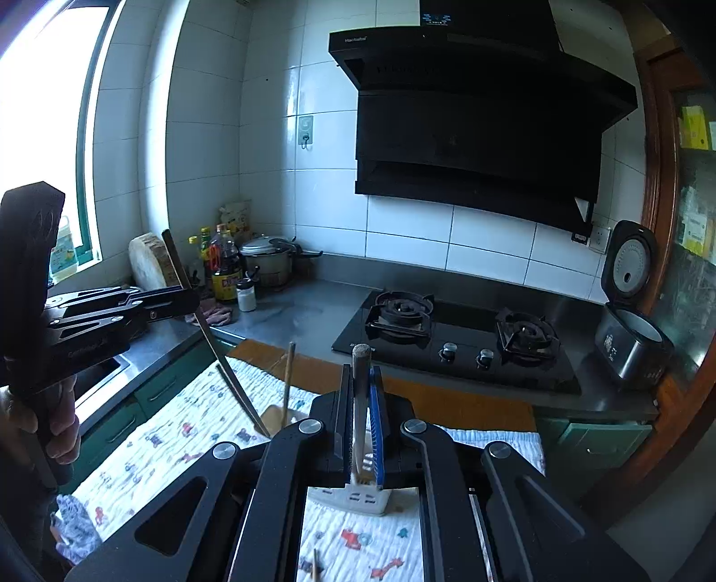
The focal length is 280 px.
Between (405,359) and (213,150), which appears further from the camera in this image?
(213,150)

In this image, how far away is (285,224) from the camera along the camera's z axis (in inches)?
46.69

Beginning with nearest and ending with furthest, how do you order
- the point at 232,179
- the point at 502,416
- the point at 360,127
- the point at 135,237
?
1. the point at 502,416
2. the point at 360,127
3. the point at 135,237
4. the point at 232,179

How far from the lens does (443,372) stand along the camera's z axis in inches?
26.75

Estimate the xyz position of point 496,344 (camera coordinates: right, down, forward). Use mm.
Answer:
(443, 125, 790)

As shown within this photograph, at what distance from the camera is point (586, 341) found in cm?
78.4

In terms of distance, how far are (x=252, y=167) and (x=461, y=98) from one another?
941mm

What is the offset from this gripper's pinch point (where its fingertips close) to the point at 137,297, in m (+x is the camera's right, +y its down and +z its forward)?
(-0.146, -0.041, 0.011)

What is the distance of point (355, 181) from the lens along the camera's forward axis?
37.25 inches

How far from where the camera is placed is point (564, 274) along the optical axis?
861 mm

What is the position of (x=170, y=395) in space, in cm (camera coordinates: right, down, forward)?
(-59.0, 28.8, 69.4)

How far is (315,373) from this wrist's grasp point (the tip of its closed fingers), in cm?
54.2

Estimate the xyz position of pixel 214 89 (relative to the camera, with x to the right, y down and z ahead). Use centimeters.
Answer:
(-62.0, -93.8, 80.0)

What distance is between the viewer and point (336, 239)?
1.14 meters

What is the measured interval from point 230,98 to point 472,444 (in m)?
1.53

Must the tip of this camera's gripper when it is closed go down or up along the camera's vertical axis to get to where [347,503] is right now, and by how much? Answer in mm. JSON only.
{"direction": "down", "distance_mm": 250}

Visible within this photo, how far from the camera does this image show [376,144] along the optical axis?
83.1cm

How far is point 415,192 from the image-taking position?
895 millimetres

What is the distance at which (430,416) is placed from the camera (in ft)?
1.73

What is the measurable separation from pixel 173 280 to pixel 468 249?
1.06 metres

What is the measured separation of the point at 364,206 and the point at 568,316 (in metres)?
0.95

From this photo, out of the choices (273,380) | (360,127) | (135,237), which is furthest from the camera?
(135,237)

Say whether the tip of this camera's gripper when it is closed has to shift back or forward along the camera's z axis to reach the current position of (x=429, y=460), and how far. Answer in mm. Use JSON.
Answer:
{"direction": "back", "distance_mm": 66}

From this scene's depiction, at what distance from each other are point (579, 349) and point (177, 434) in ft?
3.97

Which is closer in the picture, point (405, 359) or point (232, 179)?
point (405, 359)

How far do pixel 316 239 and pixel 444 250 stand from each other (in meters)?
0.54

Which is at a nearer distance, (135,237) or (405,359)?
(405,359)
